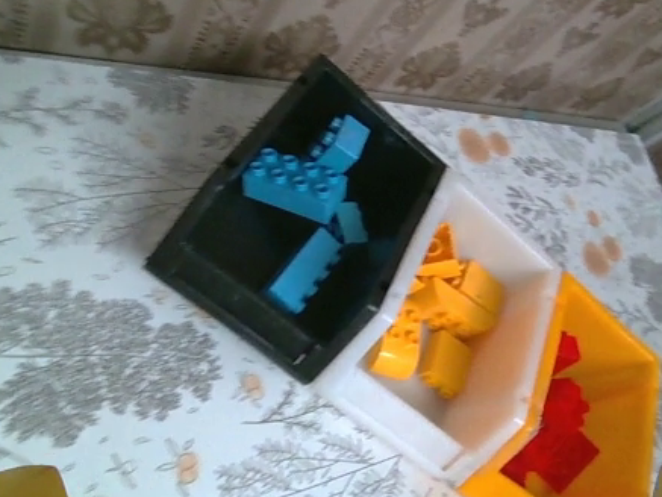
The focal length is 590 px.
**Question:** Range to the white bin @ [388, 415] in inches?
**Answer:** 14.3

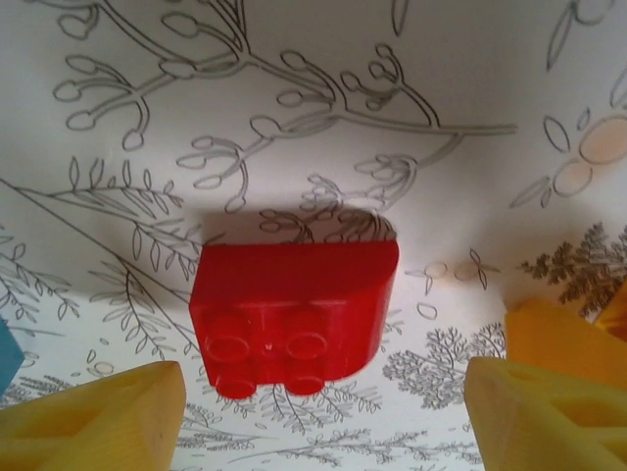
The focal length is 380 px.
**Question:** Range to the counter @ [323, 118] in inches?
**Answer:** 2.9

